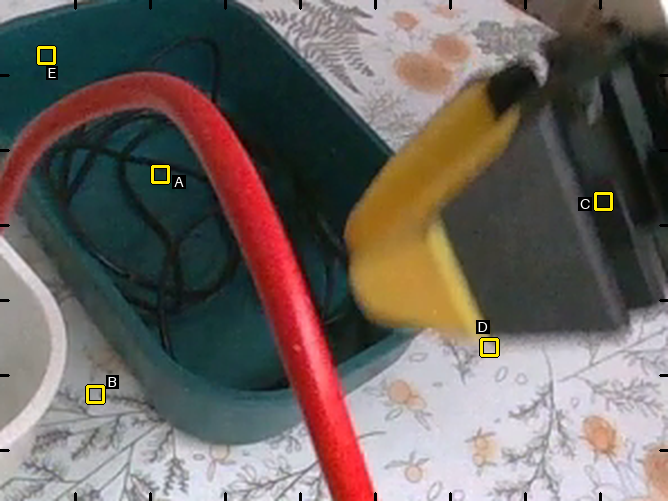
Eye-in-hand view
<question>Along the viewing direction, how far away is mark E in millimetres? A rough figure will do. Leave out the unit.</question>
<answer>452</answer>
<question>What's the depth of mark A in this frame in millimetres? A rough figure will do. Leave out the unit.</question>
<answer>476</answer>
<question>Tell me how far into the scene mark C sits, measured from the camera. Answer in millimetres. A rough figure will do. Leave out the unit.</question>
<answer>204</answer>
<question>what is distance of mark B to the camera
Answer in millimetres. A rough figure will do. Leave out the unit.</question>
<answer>391</answer>
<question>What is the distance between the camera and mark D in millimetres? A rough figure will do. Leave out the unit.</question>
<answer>461</answer>
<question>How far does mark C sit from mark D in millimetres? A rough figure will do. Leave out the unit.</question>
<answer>265</answer>
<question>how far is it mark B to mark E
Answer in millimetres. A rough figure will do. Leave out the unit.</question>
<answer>179</answer>
